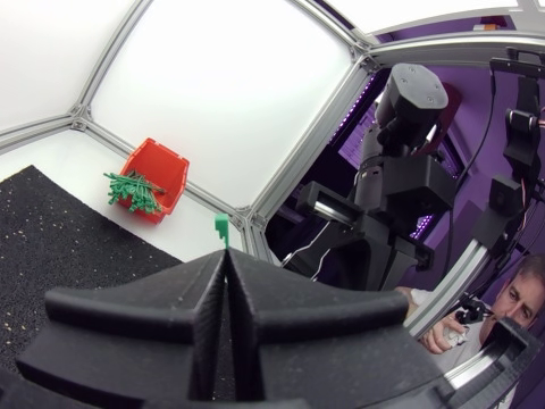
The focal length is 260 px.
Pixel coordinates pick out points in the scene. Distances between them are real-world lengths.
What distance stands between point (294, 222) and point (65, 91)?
4.335 ft

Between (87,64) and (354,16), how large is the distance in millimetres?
829

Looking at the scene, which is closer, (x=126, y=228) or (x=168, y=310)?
(x=168, y=310)

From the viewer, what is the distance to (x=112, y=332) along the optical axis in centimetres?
3.5

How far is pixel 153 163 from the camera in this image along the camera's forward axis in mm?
666

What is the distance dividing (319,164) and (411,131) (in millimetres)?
1824

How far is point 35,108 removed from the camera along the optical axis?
0.410m

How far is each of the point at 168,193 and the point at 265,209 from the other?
1.148ft

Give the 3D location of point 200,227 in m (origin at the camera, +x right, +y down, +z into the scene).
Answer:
(-0.200, 0.067, 0.700)

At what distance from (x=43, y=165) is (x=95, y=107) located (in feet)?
1.170

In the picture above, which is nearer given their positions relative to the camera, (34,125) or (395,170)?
(395,170)

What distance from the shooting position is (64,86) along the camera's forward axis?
48.8 centimetres

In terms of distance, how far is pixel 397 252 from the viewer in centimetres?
19.2

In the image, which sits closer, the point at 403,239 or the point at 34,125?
the point at 403,239

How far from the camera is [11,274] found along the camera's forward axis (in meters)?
0.196

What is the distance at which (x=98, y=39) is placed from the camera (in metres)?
0.503

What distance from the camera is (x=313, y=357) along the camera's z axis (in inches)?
1.44

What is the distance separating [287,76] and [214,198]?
47.5 cm

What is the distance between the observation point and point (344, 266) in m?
0.224

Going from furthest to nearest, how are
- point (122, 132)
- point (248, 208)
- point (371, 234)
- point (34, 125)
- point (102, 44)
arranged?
1. point (248, 208)
2. point (122, 132)
3. point (102, 44)
4. point (34, 125)
5. point (371, 234)

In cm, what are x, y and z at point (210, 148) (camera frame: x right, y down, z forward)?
(-19.9, -18.3, 80.8)

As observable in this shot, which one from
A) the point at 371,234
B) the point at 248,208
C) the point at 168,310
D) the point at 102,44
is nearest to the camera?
the point at 168,310

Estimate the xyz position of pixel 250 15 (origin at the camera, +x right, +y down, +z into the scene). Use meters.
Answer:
(-0.043, -0.591, 0.652)
